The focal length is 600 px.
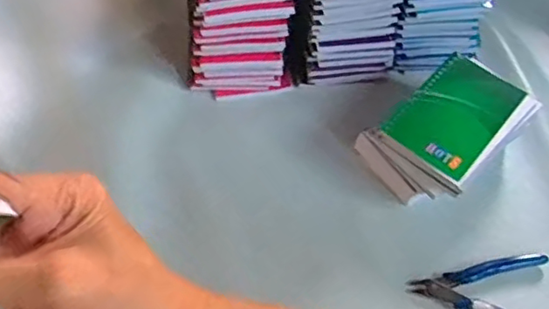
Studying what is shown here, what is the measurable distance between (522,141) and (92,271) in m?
0.470

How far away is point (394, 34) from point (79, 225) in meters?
0.441

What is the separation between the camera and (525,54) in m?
0.664

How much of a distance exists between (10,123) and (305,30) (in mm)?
300

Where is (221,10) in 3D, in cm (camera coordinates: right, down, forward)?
(-4.8, -13.0, 53.1)

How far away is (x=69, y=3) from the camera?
0.677m

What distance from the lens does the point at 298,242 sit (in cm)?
52.2

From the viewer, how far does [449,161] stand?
1.677 ft

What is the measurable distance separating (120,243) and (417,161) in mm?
327

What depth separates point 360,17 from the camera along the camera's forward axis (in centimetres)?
57.9

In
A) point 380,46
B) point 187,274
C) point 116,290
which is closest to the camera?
point 116,290

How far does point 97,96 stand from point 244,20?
0.564 feet

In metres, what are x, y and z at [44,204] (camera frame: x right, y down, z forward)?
(-0.093, 0.020, 0.248)

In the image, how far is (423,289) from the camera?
0.508 m

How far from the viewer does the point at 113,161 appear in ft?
1.837

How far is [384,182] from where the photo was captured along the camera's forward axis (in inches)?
22.51

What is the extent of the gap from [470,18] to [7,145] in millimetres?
477

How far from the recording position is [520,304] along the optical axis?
502mm

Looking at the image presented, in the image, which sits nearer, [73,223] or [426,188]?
[73,223]

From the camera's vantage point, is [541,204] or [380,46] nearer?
[541,204]

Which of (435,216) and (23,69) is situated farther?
(23,69)

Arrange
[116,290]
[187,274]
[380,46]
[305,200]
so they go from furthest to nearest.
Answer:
[380,46] → [305,200] → [187,274] → [116,290]

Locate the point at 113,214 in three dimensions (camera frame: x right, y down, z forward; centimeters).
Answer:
(-7.0, 2.6, 26.7)
